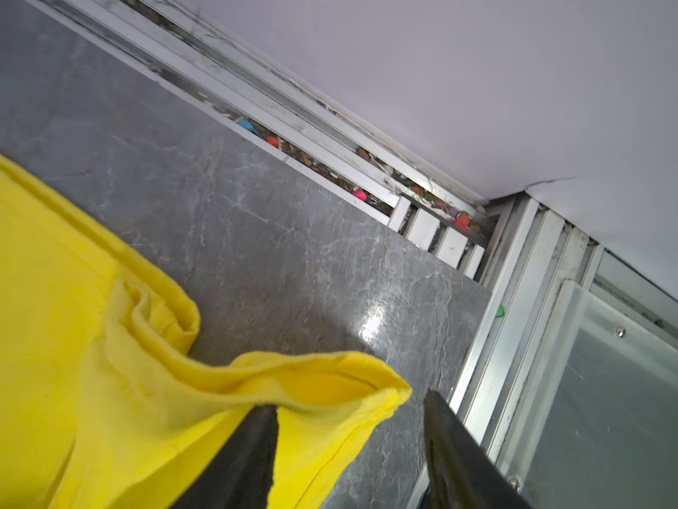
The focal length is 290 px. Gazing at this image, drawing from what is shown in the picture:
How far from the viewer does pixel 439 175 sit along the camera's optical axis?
0.237 metres

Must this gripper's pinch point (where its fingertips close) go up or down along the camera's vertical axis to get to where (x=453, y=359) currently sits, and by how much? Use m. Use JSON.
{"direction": "down", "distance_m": 0.026}

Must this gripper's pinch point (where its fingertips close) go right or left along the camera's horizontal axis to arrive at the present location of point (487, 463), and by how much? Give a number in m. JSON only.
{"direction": "right", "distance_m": 0.032}

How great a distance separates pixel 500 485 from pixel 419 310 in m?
0.155

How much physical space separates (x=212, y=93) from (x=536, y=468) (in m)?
0.360

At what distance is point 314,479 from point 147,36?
283 millimetres

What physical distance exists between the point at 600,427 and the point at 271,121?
0.352 metres

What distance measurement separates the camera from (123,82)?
7.05 inches

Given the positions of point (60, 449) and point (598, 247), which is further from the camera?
point (598, 247)

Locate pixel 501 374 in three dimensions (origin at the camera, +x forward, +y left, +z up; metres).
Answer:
(0.225, -0.130, -0.089)

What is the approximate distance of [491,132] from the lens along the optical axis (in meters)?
0.180

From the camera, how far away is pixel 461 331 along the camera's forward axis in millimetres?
220

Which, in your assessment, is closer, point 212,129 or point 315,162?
point 212,129

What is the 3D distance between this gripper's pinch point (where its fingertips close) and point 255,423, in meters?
0.030

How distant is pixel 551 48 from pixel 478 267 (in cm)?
14.9

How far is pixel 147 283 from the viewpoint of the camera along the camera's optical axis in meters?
0.175

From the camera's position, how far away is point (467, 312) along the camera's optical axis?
22.1 cm

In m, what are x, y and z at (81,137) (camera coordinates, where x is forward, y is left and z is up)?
(0.174, 0.155, 0.066)

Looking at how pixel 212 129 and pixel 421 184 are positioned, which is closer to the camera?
pixel 212 129

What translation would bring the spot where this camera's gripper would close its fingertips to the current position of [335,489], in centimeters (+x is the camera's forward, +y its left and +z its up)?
(10.2, 0.5, -10.1)

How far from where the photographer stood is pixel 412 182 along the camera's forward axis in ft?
0.760

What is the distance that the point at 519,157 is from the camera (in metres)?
0.190

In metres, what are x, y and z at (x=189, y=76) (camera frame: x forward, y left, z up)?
(0.194, 0.102, 0.113)

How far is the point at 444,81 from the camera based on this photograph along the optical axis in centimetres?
15.9

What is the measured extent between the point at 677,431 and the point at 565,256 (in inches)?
7.43
